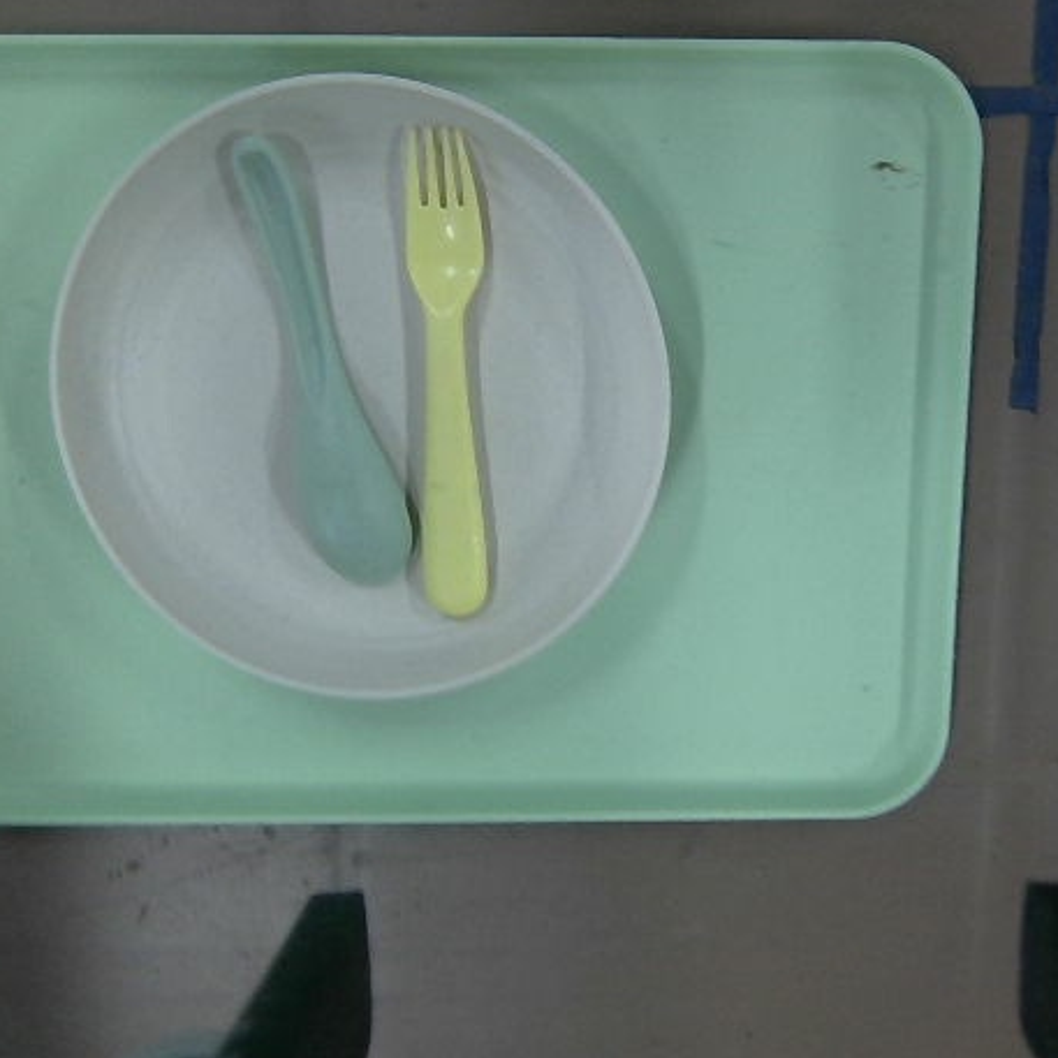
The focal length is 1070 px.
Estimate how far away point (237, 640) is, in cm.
36.3
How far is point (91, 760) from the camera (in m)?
0.387
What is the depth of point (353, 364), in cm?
36.3
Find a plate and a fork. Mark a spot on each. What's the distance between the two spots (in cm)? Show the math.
Plate: at (174, 392), depth ≈ 35.9 cm
Fork: at (443, 200), depth ≈ 35.3 cm
Difference in the image plane ≈ 11.1 cm
Depth difference = 35.9 - 35.3 = 0.6 cm
Straight-line distance = √(difference in the image plane² + depth difference²) = √(11.1² + 0.6²) = 11.1 cm
